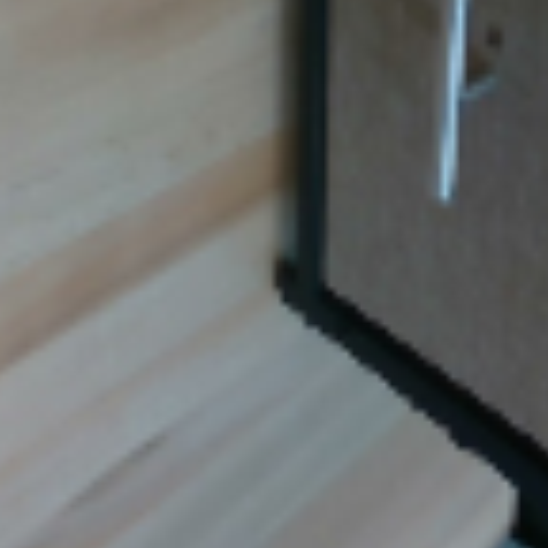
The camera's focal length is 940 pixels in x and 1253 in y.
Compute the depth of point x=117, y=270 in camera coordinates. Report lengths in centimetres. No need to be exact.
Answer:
45 centimetres from the camera.
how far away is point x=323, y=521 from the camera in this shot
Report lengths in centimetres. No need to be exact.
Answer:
Maybe 63 centimetres.
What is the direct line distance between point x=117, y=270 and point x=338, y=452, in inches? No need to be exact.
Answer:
About 9 inches apart.
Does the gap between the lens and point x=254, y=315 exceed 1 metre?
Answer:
No
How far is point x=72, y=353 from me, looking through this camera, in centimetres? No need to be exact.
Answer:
I'd estimate 45 centimetres.
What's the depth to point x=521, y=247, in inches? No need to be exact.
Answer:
17 inches.
